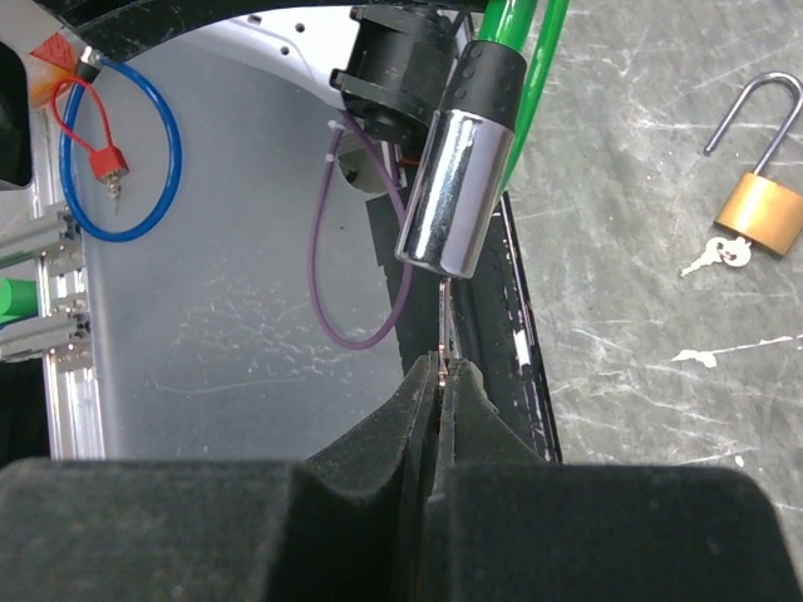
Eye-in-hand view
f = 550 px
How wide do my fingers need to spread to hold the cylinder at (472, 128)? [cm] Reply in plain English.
For the cylinder at (472, 128), the width is 2.1 centimetres.
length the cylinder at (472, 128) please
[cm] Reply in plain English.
At its longest, the cylinder at (472, 128) measures roughly 5.7 centimetres.
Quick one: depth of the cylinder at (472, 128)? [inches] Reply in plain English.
From the lens, the cylinder at (472, 128) is about 5.2 inches away.
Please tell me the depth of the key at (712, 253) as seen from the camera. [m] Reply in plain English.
The distance from the camera to the key at (712, 253) is 0.429 metres.
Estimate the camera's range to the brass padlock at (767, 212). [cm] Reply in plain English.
Along the camera's viewing axis, the brass padlock at (767, 212) is 40.5 centimetres out.
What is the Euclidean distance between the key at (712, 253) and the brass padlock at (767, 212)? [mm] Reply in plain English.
The Euclidean distance from the key at (712, 253) to the brass padlock at (767, 212) measures 49 millimetres.
